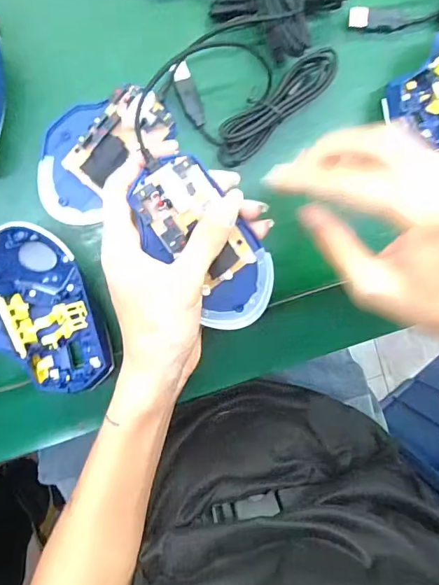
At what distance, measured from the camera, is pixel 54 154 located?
0.994 feet

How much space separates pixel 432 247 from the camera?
21.9 cm

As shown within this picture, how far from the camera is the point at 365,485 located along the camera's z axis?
33.7cm

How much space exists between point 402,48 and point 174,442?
1.197 ft

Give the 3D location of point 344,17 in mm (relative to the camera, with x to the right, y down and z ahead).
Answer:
(95, -210, 324)

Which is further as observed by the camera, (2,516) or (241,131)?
(2,516)

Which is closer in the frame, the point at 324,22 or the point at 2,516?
the point at 324,22

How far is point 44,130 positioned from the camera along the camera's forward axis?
0.301 meters

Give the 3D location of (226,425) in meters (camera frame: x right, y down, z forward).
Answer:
(0.006, 0.112, 0.356)

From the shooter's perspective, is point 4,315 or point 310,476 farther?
point 310,476

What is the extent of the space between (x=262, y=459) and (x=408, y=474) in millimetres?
117

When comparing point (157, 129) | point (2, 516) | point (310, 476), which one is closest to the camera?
point (157, 129)

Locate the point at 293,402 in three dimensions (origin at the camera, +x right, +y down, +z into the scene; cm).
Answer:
(6.4, 9.7, 37.3)

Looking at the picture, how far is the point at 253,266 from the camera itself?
0.276 meters

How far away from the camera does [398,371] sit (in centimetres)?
113.3

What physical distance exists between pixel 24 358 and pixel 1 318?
31 millimetres

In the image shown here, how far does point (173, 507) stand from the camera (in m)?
0.327

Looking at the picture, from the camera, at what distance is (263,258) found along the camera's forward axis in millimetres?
276

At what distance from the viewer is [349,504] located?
1.062ft

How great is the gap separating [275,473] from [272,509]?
0.088 ft

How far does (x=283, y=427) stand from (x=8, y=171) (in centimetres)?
29.4

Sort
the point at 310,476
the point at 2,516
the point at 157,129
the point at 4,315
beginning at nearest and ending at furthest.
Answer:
the point at 4,315 → the point at 157,129 → the point at 310,476 → the point at 2,516

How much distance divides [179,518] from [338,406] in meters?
0.164
